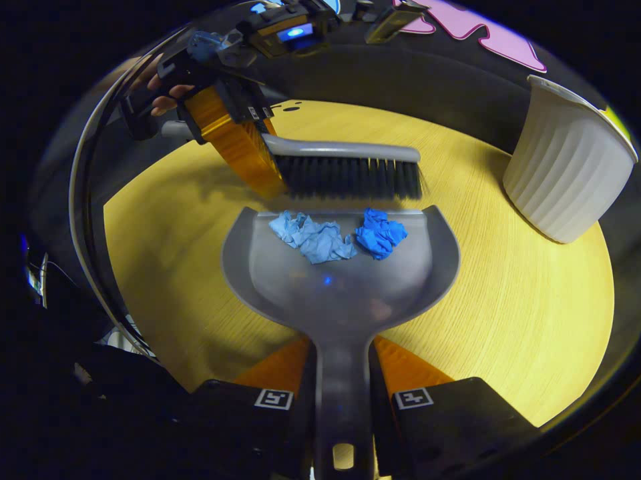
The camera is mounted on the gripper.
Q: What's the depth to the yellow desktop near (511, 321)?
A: Roughly 12.4 centimeters from the viewpoint.
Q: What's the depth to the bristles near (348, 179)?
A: Roughly 17.4 centimeters from the viewpoint.
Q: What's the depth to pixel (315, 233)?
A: Roughly 19.8 centimeters from the viewpoint.
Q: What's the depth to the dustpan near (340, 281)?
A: Roughly 17.2 centimeters from the viewpoint.
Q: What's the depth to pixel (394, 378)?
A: Roughly 7.7 centimeters from the viewpoint.
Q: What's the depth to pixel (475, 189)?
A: Roughly 23.9 centimeters from the viewpoint.
